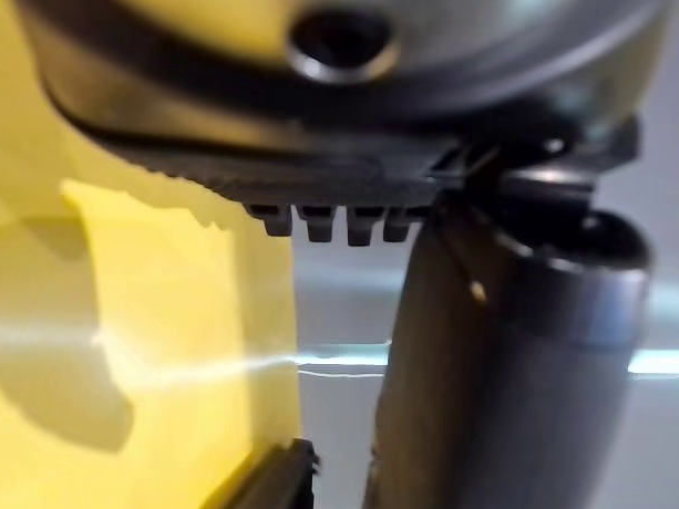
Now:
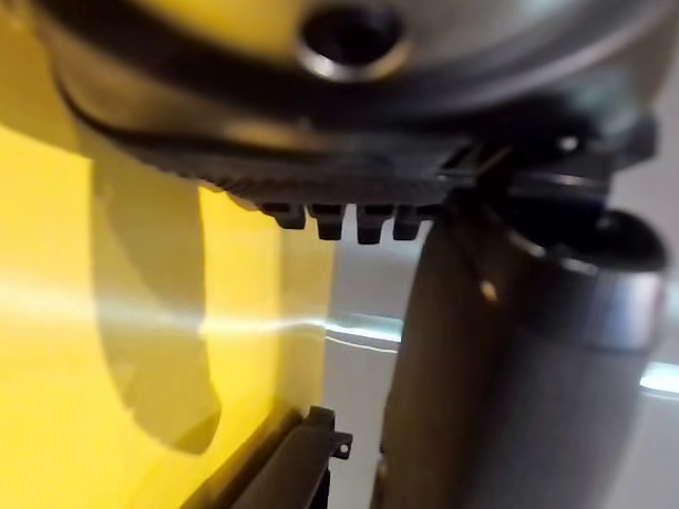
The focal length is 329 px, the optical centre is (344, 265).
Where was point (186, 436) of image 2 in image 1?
[195, 489]
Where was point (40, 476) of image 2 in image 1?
out of view
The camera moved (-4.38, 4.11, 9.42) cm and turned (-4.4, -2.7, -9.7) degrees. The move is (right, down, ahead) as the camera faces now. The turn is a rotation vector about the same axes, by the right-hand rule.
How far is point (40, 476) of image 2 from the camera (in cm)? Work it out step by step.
Same point in image 1: out of view, so can't triangulate
Depth ≈ 9.9 cm
